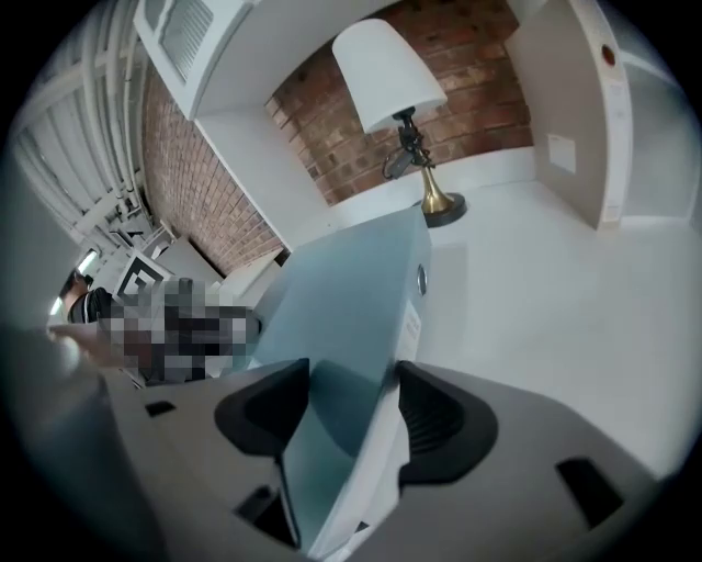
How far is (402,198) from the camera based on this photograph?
17.61 inches

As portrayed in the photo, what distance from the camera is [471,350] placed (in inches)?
5.40

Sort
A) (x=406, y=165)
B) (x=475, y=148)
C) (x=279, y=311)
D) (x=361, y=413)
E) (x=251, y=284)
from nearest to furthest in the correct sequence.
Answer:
(x=361, y=413) < (x=279, y=311) < (x=406, y=165) < (x=475, y=148) < (x=251, y=284)

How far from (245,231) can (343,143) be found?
937 millimetres

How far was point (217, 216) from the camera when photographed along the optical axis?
3.357 feet

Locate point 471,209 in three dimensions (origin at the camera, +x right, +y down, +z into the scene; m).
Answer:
(0.247, -0.151, 0.292)

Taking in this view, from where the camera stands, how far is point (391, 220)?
0.141 metres

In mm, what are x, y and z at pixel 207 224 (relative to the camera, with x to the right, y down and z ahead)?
(-1330, -510, 1179)

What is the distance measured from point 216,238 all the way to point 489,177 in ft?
6.367

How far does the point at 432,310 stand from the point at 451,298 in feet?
0.094

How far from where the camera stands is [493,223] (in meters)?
0.234

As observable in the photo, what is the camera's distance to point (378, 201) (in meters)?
0.482

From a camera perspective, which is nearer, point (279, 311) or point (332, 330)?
point (332, 330)

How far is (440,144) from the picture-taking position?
1.165ft

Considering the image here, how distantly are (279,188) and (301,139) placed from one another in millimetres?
253

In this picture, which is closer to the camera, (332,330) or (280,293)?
(332,330)

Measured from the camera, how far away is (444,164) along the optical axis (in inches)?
13.20
